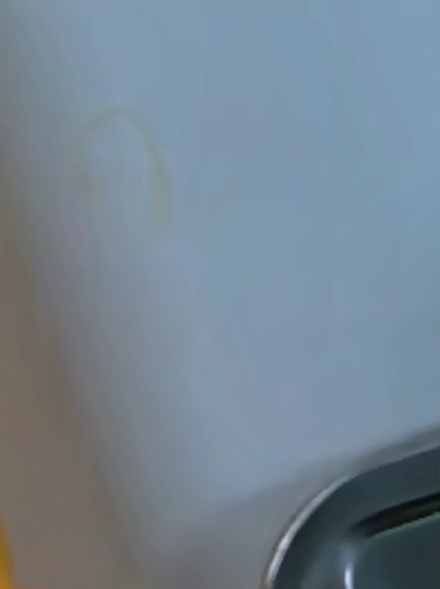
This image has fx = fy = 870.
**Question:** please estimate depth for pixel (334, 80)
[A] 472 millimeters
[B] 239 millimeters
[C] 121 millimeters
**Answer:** [B]

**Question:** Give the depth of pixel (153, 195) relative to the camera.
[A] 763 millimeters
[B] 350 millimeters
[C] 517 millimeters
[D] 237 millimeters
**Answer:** [D]

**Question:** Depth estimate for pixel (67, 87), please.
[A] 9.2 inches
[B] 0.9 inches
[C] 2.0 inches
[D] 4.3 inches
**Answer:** [A]

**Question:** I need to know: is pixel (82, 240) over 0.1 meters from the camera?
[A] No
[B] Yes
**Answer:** [B]

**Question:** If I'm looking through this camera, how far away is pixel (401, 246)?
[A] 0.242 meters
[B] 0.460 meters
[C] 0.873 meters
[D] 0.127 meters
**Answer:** [A]

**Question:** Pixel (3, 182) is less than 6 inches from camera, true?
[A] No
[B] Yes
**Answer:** [A]

